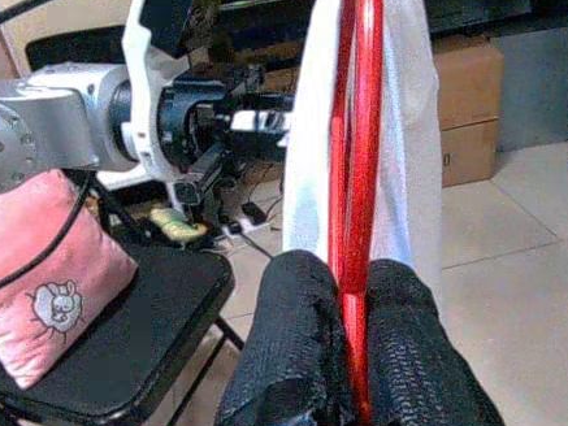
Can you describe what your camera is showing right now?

My dark gripper fingers are at a red hanger-like object with white cloth hanging from it, with another robot arm, a black chair, a pink cushion and cardboard boxes around on a tiled floor.

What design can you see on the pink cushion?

It has a small, light grey cartoon animal face on it.

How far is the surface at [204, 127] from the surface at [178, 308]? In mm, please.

Approximately 651 millimetres.

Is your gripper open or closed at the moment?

Mostly closed, around something red

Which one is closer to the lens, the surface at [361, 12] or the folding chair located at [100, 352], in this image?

The surface at [361, 12] is in front.

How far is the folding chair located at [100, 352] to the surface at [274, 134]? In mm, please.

roughly 677 millimetres

